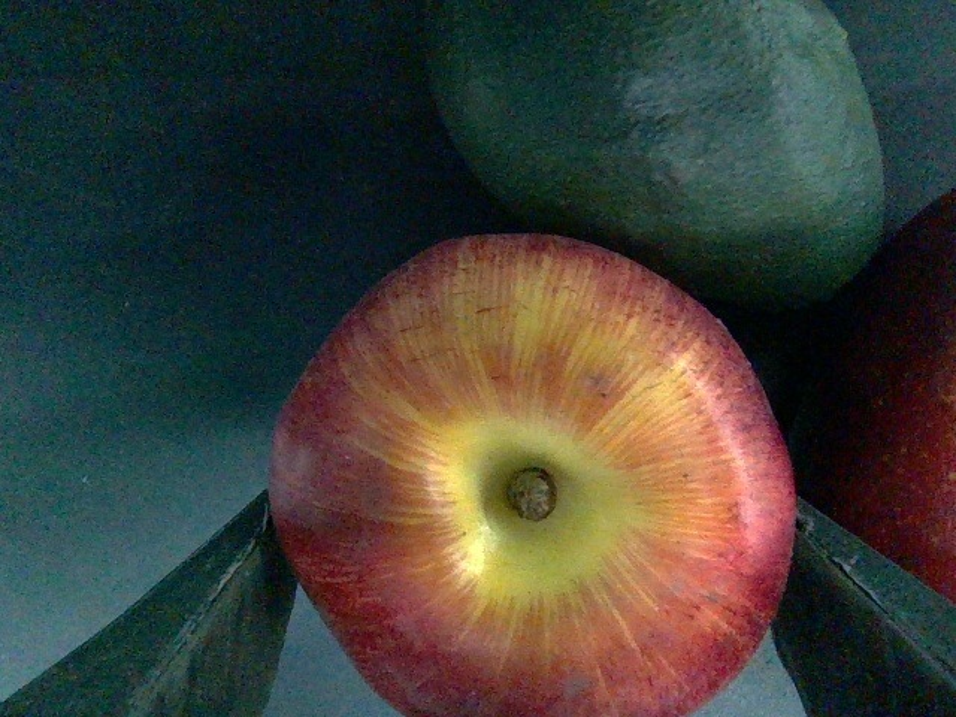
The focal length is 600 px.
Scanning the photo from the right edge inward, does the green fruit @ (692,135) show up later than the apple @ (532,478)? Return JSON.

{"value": "no"}

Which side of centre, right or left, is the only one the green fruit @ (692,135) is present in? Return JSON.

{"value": "right"}

